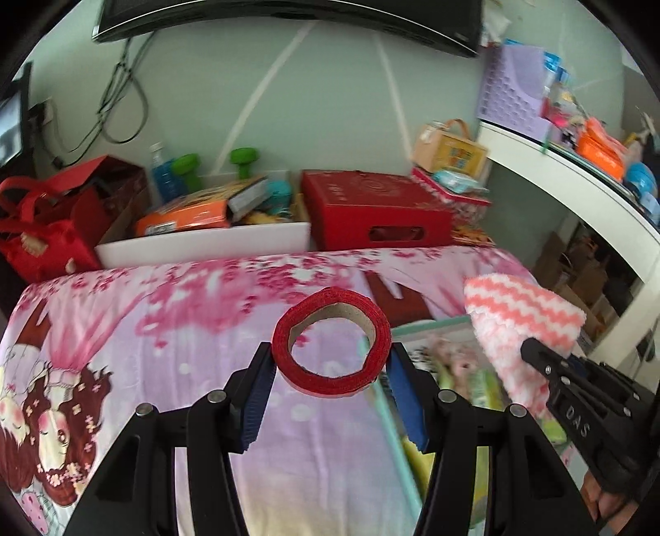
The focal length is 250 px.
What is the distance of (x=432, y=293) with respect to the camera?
365 mm

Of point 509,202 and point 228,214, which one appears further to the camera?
point 509,202

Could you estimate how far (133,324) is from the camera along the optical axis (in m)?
0.26

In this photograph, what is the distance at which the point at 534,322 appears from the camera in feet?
0.47

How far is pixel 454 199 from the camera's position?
583mm

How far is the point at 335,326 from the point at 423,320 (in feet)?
0.40

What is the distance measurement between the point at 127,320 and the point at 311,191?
45.2 centimetres

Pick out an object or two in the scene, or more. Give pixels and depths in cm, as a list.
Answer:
- red tape roll [331, 339]: 28.9 cm
- pink floral bed sheet [165, 330]: 26.0 cm
- orange carton [182, 217]: 37.3 cm
- sock [524, 326]: 14.6 cm

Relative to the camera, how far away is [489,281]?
0.597 feet

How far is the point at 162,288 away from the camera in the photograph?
31.0cm

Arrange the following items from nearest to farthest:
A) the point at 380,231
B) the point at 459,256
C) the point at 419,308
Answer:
1. the point at 419,308
2. the point at 459,256
3. the point at 380,231

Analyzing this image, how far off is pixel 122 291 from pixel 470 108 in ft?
3.33

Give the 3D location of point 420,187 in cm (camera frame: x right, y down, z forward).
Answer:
(26.1, -27.2, 64.8)

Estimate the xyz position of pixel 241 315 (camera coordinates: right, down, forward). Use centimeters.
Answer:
(-10.8, 3.9, 29.9)

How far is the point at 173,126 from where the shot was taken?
456 mm

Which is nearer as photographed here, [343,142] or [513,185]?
[343,142]

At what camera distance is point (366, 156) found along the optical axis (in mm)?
659

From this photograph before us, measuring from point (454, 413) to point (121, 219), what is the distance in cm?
62.3
